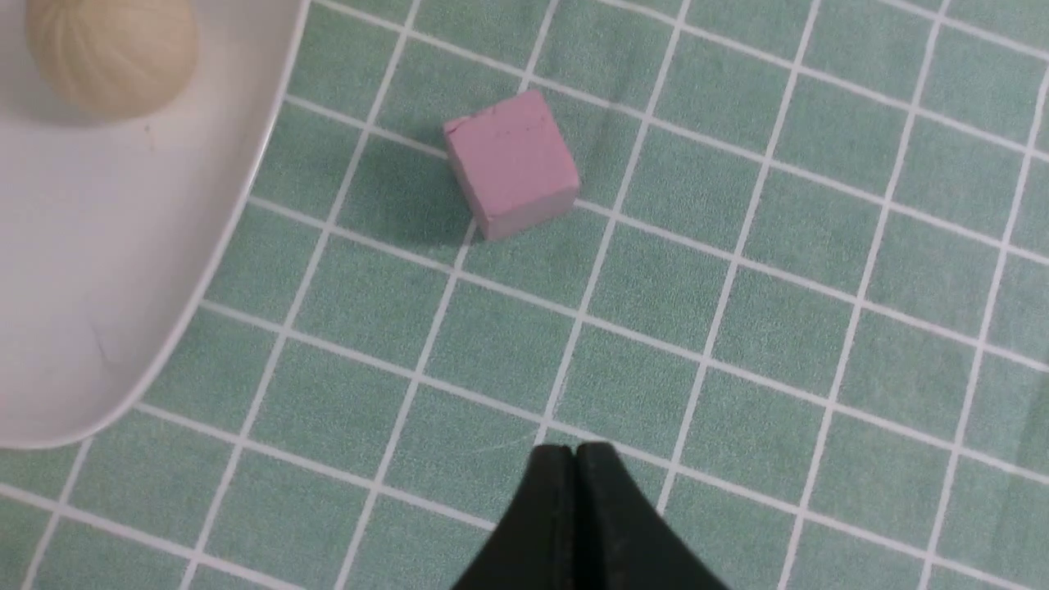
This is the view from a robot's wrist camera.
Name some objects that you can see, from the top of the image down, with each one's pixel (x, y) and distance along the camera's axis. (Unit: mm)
- beige round object: [109, 59], 234 mm
- pink block: [514, 166], 248 mm
- white plate: [112, 238], 259 mm

